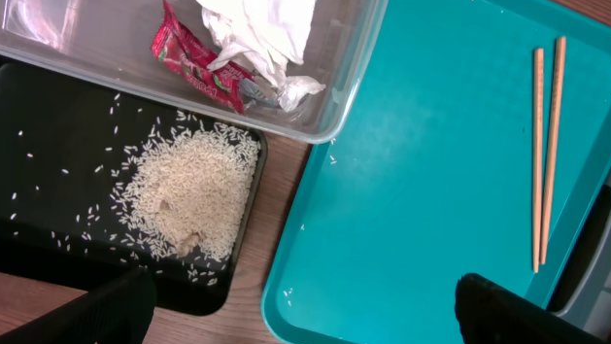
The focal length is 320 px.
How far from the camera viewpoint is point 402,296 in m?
0.34

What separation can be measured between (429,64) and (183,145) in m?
0.26

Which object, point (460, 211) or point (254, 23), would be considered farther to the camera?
point (460, 211)

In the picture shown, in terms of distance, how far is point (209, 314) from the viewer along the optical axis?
32.4 cm

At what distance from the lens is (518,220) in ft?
1.12

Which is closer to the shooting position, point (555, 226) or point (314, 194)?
point (314, 194)

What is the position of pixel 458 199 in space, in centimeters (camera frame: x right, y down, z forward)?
(16.3, 3.0, 33.5)

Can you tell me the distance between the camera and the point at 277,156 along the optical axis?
0.32 metres

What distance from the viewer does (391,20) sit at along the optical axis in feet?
1.01

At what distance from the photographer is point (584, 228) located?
33.7 cm

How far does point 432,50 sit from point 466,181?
14.0 centimetres

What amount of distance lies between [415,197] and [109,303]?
0.999ft

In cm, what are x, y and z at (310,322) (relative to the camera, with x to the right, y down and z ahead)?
(0.5, 16.4, 34.2)

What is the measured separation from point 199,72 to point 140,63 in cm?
9.1

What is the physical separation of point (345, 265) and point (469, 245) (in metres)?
0.14

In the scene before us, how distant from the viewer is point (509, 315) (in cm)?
7.1

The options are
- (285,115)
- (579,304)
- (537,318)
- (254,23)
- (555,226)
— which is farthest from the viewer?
(555,226)

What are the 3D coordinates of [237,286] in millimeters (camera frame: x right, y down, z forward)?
(-72, 120, 332)

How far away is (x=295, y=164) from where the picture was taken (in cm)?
32.1

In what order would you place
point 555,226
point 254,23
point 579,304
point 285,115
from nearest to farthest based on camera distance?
point 254,23, point 285,115, point 579,304, point 555,226

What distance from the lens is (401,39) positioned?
1.018 ft

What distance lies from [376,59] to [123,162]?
0.27 metres
